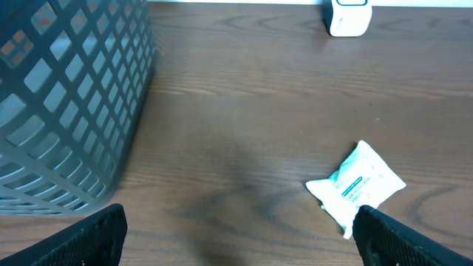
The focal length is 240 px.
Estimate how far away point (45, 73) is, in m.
0.18
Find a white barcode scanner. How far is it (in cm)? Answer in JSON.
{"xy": [345, 13], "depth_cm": 51.7}
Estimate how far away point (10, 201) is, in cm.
21.5
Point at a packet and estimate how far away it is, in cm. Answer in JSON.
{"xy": [365, 182], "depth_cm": 32.8}
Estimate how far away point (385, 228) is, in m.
0.07
